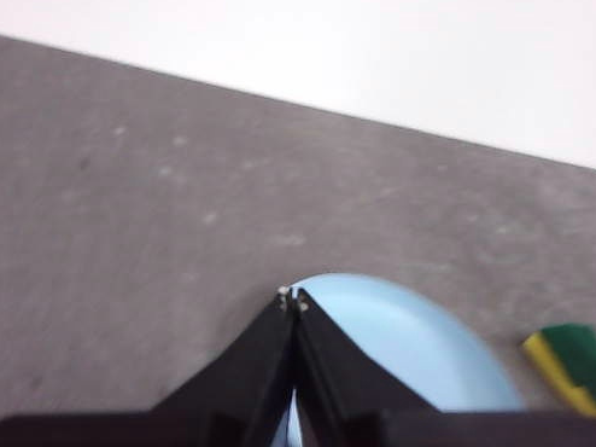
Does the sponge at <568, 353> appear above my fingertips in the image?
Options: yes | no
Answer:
no
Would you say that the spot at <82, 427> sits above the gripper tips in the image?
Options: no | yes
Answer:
no
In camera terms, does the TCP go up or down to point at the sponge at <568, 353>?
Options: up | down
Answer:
down
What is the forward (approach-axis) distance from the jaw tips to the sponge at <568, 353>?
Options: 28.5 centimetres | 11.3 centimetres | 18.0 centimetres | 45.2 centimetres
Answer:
28.5 centimetres
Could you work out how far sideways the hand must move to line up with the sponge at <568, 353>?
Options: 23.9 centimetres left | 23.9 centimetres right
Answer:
23.9 centimetres right
